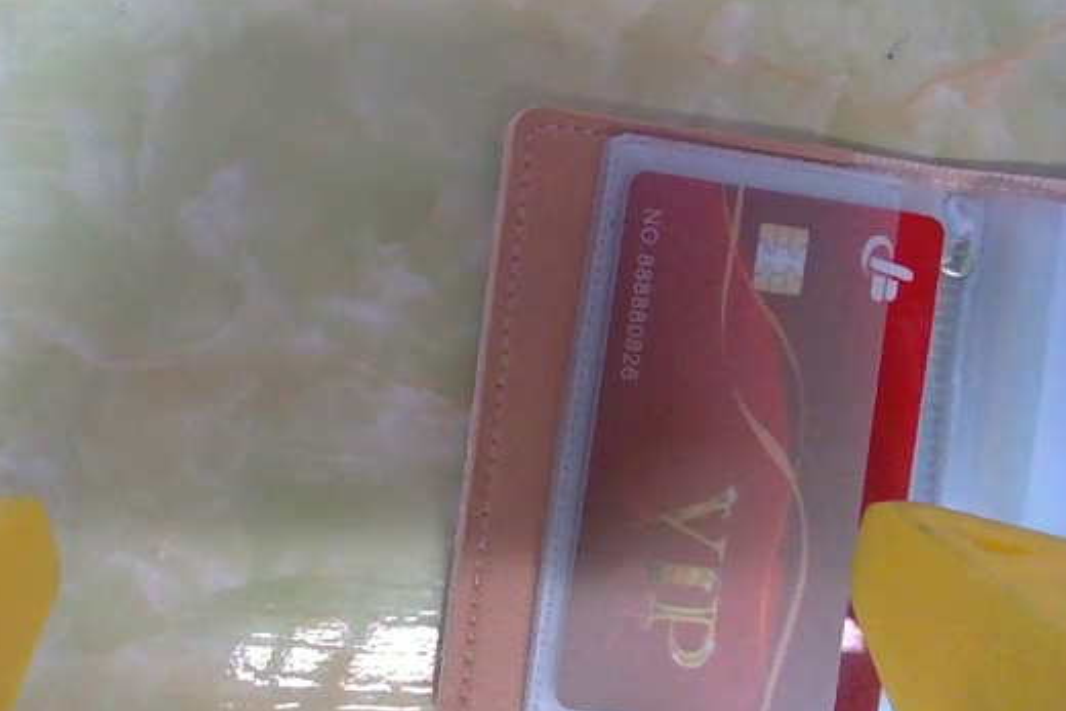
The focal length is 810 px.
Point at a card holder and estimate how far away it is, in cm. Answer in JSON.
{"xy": [1001, 371], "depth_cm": 13.4}
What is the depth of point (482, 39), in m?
0.14
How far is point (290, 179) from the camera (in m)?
0.13
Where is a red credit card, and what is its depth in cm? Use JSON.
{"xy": [773, 312], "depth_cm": 13.0}
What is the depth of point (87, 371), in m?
0.13
